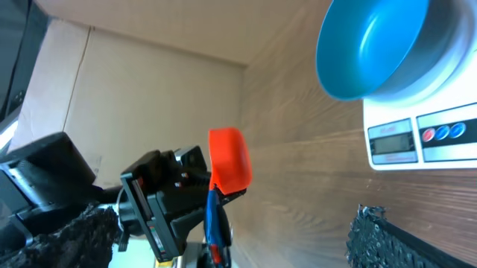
The approach-axis offset between the TCP and the blue bowl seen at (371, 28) is 30.0 cm.
To line the gripper up with the blue bowl, it needs to move 18.9 cm right.
The lateral correction needed for the white scale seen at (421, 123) is to the right.
The arm's lateral step to align the jaws with the orange scoop is 0.5 cm left.
